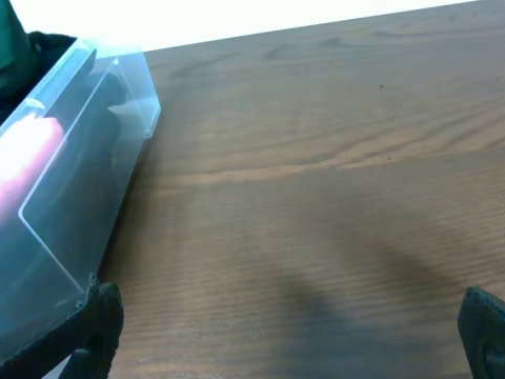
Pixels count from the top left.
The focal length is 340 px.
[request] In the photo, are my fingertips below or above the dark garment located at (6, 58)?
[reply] below
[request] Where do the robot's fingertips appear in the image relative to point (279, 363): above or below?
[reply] above
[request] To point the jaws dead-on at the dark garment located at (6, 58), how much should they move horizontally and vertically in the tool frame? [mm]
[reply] left: 224, then up: 54
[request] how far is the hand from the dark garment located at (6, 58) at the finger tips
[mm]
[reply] 312
